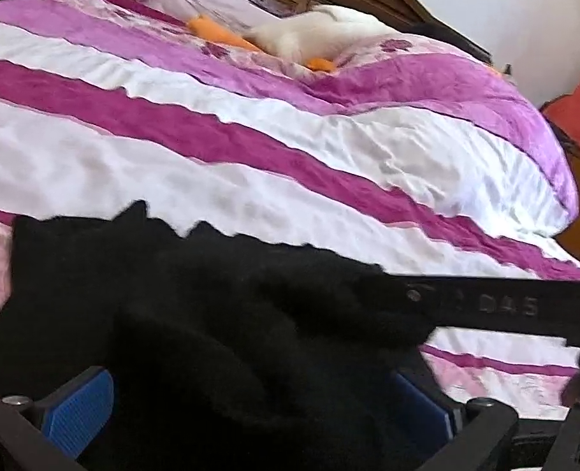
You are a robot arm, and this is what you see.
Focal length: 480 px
Q1. Which is the more faraway one, the spot at pixel (87, 7) or the spot at pixel (104, 71)? Tell me briefly.
A1. The spot at pixel (87, 7) is the more distant one.

Q2. Of the spot at pixel (437, 309) and the spot at pixel (533, 327), which is a longer way from the camera? Tell me briefly.
A2. It would be the spot at pixel (437, 309).

Q3. Who's farther from the camera here, the spot at pixel (569, 117) or the spot at pixel (23, 21)? Tell me briefly.
A3. Farther: the spot at pixel (569, 117)

Q4. Can you tell how far the spot at pixel (221, 348) is from the camera? Tell me briefly.
A4. 6.2 in from the camera.

Q5. What's the straight distance from the spot at pixel (87, 7) over to the spot at pixel (533, 327)? Tell me briefly.
A5. Around 58.1 in.

